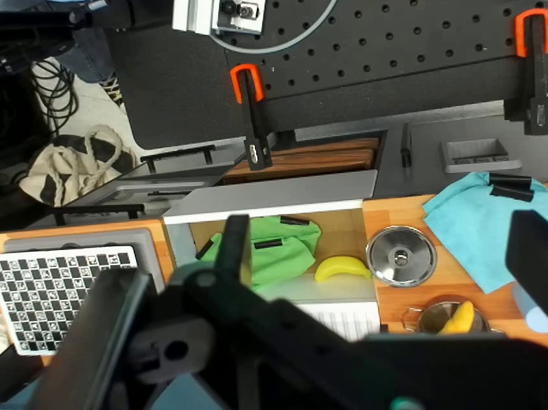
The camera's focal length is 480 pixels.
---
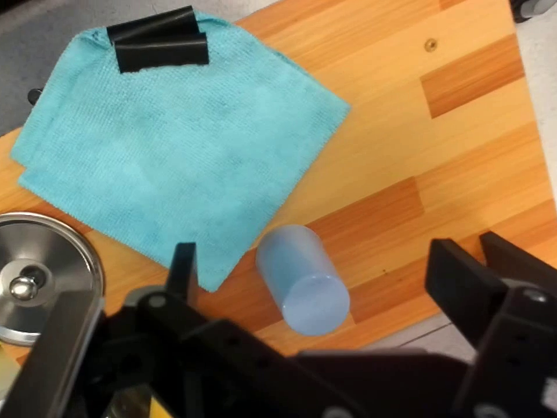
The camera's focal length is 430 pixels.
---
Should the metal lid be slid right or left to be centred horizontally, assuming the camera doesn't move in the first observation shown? left
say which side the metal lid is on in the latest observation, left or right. left
